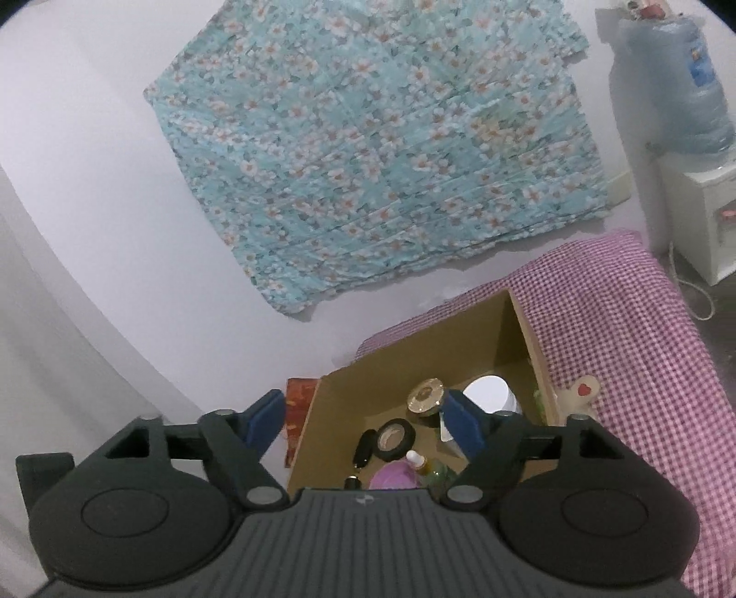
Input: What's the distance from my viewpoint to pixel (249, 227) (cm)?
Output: 113.0 cm
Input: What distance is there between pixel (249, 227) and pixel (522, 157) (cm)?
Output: 90.4 cm
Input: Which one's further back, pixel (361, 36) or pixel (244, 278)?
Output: pixel (244, 278)
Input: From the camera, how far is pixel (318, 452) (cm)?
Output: 42.2 cm
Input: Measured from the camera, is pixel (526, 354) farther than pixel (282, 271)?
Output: no
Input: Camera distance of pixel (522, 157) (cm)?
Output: 79.6 cm
